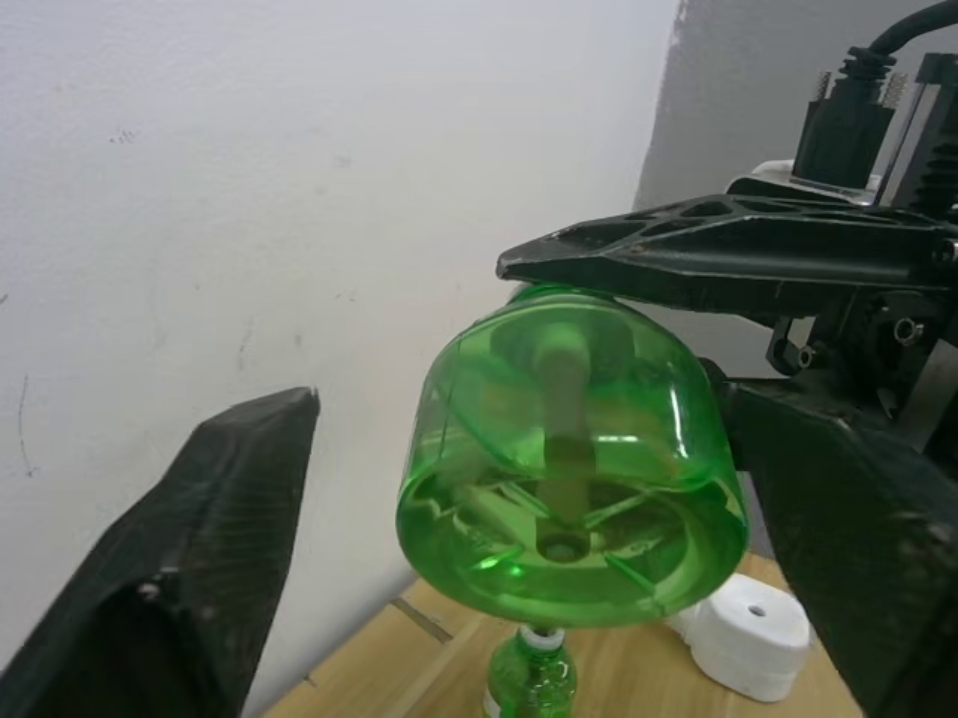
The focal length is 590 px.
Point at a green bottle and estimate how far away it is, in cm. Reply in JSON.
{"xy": [571, 494], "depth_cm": 8.4}
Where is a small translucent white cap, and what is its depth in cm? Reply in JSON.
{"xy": [536, 642], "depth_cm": 27.4}
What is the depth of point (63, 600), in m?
0.060
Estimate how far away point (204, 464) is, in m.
0.070
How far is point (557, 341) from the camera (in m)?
0.091
